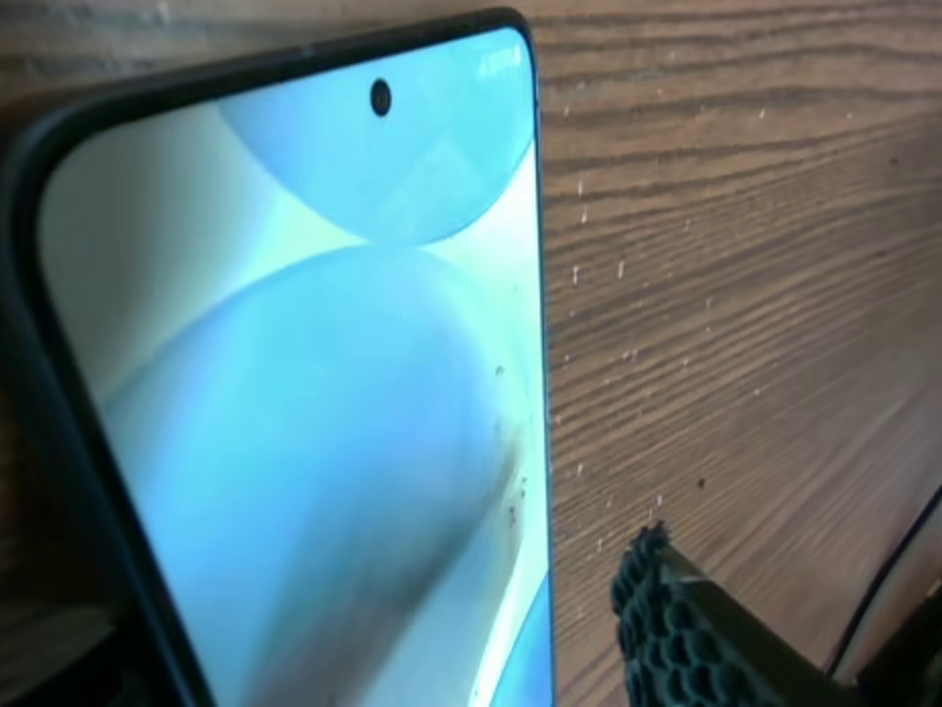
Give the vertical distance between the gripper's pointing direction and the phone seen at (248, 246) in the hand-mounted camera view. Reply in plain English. Jog 5.1 cm up.
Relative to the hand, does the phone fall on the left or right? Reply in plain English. It's left for the phone.
